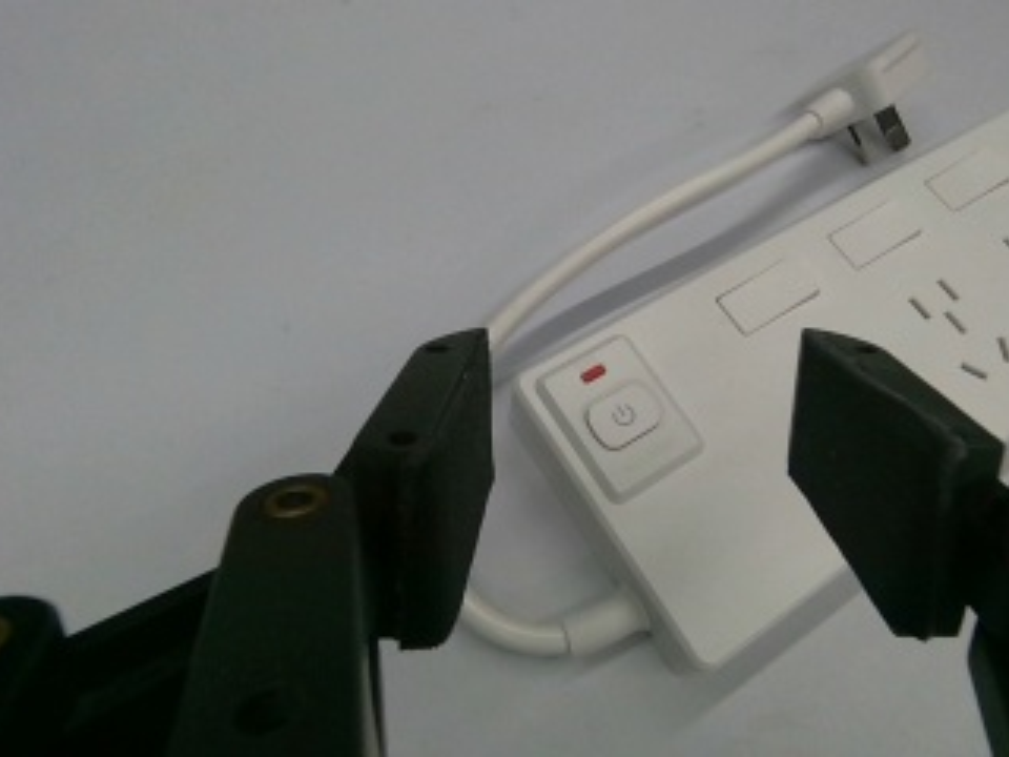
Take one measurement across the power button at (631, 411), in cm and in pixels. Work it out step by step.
True span ≈ 1.8 cm
Opposite edges: (593, 433), (653, 399)
Apparent span = √((653 − 593)² + (433 − 399)²) = 69 px
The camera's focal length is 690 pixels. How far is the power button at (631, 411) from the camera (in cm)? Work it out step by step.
Distance = focal length × true span / apparent span = 690 × 1.8 / 69 = 18.0 cm
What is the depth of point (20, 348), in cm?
19.0
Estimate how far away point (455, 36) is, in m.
0.256
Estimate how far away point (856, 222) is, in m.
0.208
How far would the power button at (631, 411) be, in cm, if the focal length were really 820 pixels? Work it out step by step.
Distance = focal length × true span / apparent span = 820 × 1.8 / 69 = 21.4 cm
